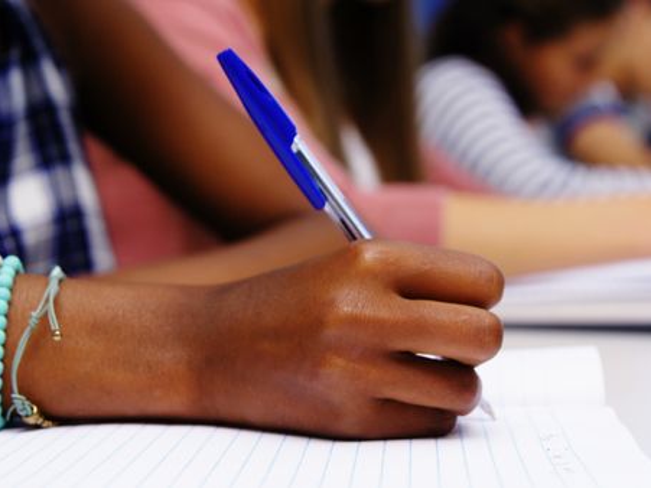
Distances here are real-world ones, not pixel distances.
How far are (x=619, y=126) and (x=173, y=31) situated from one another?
4.16 ft

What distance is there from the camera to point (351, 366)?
12.9 inches

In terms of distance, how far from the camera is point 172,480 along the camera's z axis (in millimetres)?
286

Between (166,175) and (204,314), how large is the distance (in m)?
0.33

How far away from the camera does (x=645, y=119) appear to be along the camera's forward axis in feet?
6.64

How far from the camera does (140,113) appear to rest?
661mm

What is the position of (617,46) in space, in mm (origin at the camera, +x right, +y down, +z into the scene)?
(604, -408, 2022)

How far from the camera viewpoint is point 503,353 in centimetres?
45

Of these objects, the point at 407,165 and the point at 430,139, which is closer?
the point at 407,165

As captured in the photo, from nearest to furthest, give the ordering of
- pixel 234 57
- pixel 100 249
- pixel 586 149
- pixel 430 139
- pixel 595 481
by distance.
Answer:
pixel 595 481, pixel 234 57, pixel 100 249, pixel 430 139, pixel 586 149

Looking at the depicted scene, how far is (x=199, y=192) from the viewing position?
0.68 metres

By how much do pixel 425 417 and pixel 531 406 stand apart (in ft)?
0.22

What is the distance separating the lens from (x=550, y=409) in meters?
0.38

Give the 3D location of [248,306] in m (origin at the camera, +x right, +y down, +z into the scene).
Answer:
(-0.03, 0.02, 0.35)

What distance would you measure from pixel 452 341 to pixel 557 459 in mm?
50

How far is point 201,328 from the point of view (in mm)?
363

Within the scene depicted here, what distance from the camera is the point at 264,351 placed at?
1.12 feet

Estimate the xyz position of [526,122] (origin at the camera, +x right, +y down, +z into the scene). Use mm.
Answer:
(392, -238, 1910)

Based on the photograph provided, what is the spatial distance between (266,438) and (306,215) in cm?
35

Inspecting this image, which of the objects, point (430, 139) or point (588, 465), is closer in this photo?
point (588, 465)

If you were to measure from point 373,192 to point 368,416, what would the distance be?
609 mm

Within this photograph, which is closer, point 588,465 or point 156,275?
point 588,465

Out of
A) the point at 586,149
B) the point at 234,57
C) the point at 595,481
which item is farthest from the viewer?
the point at 586,149
